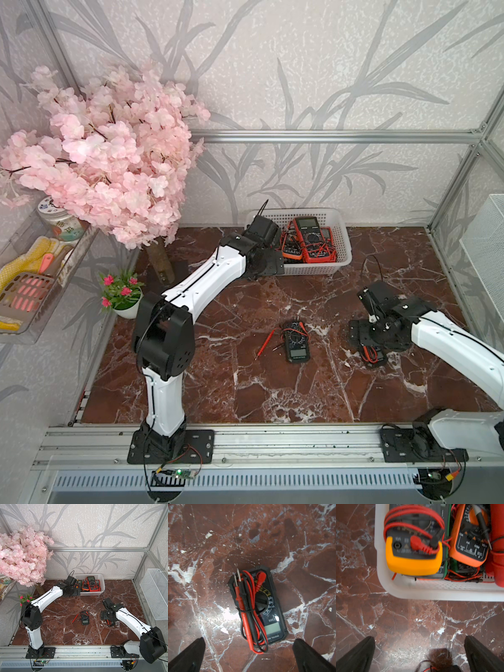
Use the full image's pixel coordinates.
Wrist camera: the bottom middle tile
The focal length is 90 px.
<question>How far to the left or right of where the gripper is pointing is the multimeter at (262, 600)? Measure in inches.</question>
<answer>Right by 0.8 inches.</answer>
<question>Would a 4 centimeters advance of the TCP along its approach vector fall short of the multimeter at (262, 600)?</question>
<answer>Yes.</answer>
